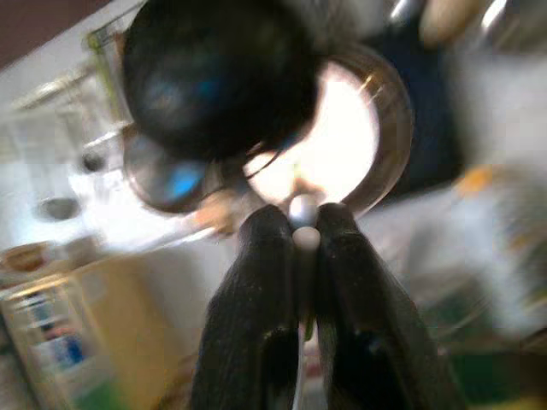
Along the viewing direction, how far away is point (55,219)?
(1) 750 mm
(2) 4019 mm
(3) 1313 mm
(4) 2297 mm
1

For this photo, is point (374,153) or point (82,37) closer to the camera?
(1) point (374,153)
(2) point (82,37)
1

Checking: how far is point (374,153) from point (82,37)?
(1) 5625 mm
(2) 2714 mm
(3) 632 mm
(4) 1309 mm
3

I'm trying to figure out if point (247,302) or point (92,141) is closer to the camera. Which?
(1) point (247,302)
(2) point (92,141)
1

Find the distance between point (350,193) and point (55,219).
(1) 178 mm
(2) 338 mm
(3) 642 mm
3

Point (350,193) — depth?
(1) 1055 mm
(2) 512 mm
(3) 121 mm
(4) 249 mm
2

